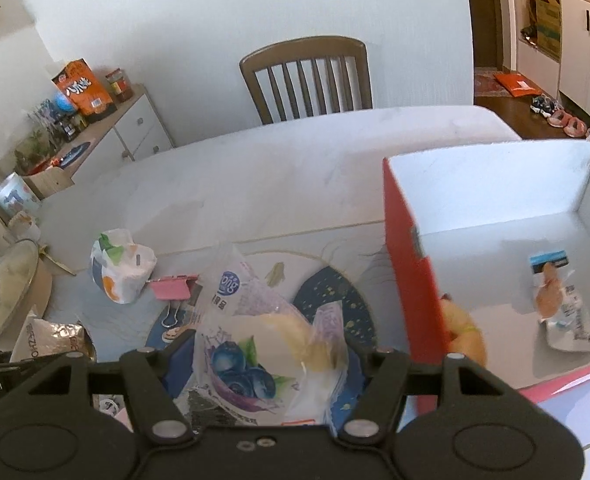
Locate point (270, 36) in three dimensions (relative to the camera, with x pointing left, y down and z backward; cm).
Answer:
(7.2, -73.4, -101.0)

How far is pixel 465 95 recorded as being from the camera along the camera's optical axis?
113.1cm

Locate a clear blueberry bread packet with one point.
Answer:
(261, 346)

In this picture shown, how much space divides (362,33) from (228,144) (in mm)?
785

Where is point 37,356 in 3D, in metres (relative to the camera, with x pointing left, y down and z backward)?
(0.183, 0.081, -0.168)

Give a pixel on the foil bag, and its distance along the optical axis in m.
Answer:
(51, 339), 0.181 m

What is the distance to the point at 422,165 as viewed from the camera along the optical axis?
28.2 centimetres

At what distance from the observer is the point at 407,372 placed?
8.1 cm

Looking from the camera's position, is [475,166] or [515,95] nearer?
[475,166]

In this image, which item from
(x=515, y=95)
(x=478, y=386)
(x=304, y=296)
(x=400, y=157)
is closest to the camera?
(x=478, y=386)

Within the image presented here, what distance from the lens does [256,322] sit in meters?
0.123

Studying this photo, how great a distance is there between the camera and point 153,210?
51.3cm

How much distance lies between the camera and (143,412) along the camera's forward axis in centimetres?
5.6

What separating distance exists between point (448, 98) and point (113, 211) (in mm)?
1267

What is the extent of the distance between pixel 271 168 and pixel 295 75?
2.642ft

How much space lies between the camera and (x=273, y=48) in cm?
100.6

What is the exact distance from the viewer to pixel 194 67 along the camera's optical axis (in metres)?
1.088

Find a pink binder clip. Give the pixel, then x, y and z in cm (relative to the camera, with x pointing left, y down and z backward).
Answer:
(174,289), at (13.8, 5.6, -35.3)

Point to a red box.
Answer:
(409, 258)

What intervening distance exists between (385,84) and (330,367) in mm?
1258

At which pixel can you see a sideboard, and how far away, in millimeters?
(117, 131), 938 millimeters

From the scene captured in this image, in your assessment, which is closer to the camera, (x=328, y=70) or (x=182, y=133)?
(x=328, y=70)
